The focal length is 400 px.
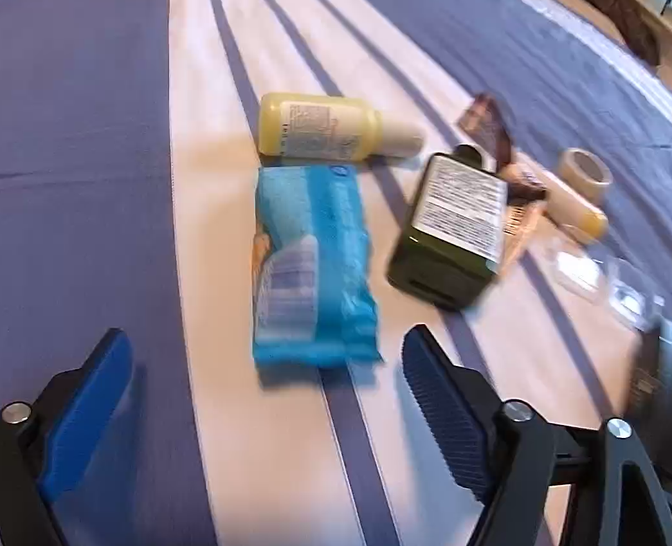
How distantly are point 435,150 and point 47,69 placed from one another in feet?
0.918

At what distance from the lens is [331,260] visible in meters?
0.129

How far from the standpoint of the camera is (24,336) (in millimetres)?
113

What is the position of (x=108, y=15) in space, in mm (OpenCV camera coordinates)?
(-209, -243, 270)

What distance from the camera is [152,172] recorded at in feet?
0.552

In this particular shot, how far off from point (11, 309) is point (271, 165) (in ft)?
0.440

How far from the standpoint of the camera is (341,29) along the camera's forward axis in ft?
0.945

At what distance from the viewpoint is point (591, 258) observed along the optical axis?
0.182 metres

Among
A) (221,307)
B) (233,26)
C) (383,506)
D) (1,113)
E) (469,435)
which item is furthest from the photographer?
(233,26)

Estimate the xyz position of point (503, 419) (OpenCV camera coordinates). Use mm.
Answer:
(37, 32, 76)

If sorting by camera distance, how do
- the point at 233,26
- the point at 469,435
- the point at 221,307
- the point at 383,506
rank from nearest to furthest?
1. the point at 469,435
2. the point at 383,506
3. the point at 221,307
4. the point at 233,26

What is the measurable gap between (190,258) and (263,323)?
47mm

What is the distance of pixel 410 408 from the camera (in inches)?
5.10

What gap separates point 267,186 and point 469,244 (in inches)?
3.13

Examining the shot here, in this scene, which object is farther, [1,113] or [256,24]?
[256,24]

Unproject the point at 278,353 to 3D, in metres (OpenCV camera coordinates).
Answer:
(-0.017, 0.025, 0.120)

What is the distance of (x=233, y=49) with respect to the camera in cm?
24.8

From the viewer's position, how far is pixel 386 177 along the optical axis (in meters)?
0.191

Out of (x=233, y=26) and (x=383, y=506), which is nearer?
(x=383, y=506)

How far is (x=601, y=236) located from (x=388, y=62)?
0.623 feet

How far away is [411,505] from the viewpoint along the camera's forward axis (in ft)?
0.363

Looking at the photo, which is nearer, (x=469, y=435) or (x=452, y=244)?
(x=469, y=435)

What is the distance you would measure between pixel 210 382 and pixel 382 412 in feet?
0.190
